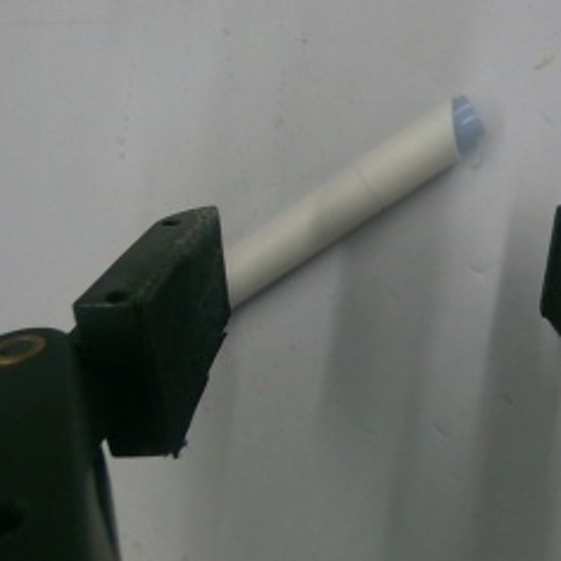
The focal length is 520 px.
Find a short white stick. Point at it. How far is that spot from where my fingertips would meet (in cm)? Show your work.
Where the fingertips would meet: pixel (382, 254), depth ≈ 10.8 cm
Short white stick: pixel (343, 198), depth ≈ 12.0 cm
Ahead = object depth − fingertip depth = 12.0 − 10.8 = 1.2 cm
Right of the fingertips ≈ -0.8 cm
Down from the fingertips ≈ -1.3 cm
Total distance = √(ahead² + right² + down²) = √(1.2² + (-0.8)² + (-1.3)²) = 1.9 cm
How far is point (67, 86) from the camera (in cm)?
14.6
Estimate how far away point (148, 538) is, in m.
0.14
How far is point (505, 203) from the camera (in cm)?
11.7
